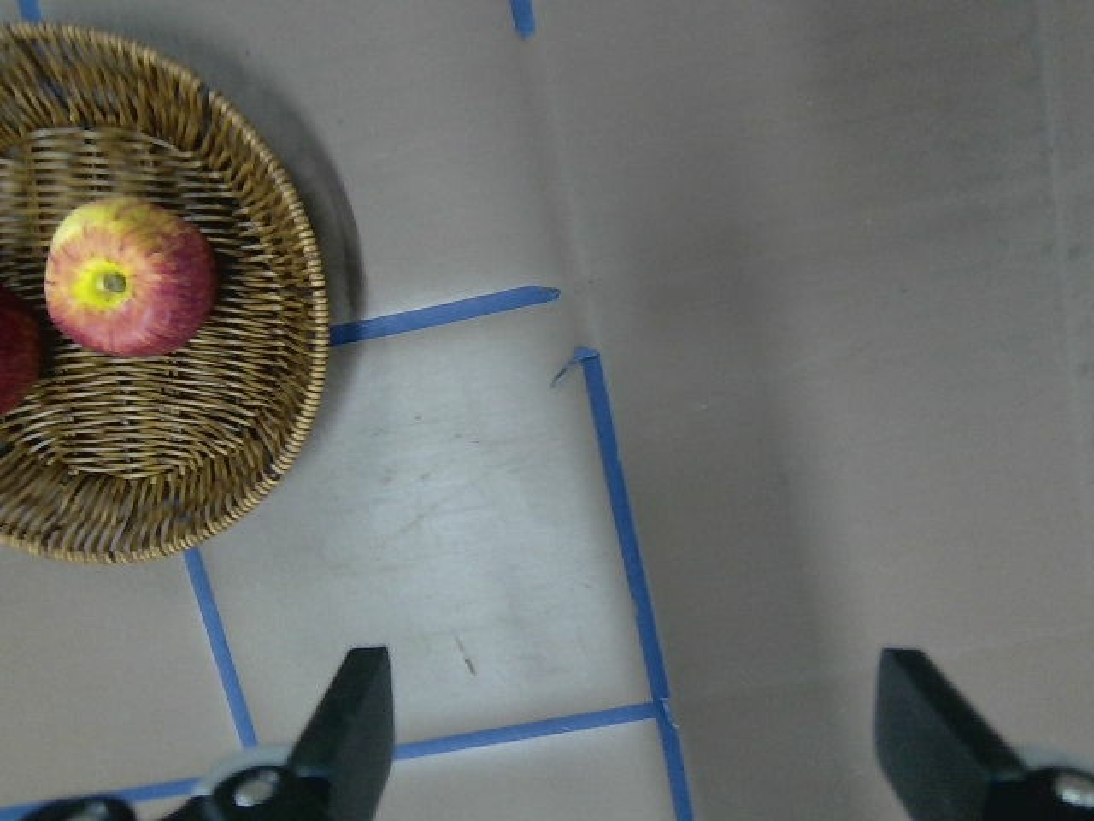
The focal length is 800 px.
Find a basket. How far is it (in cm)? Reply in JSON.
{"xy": [134, 457], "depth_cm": 41.3}
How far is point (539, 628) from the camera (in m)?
0.43
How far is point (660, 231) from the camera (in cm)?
38.9
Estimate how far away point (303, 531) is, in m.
0.42
